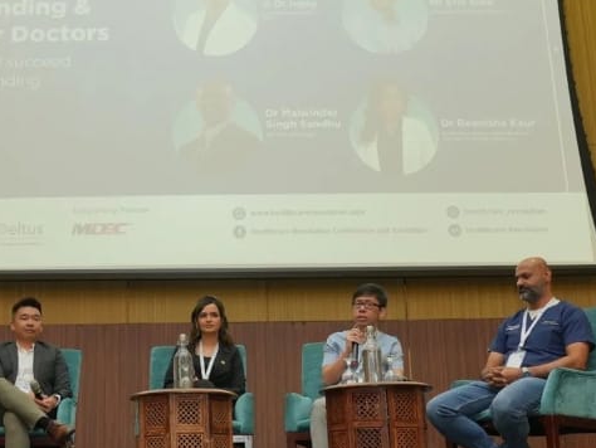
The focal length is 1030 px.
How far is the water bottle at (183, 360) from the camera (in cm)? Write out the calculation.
Edges: (182, 333), (184, 389)
True size ≈ 20.6 cm
Size in the image = √((184 − 182)² + (389 − 333)²) = 56 px
Distance from the camera = focal length × true size / size in the image = 1030 × 20.6 / 56 = 378.9 cm
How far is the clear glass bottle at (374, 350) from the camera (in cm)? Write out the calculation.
Edges: (368, 325), (374, 383)
True size ≈ 21.3 cm
Size in the image = √((374 − 368)² + (383 − 325)²) = 58 px
Distance from the camera = focal length × true size / size in the image = 1030 × 21.3 / 58 = 378.3 cm
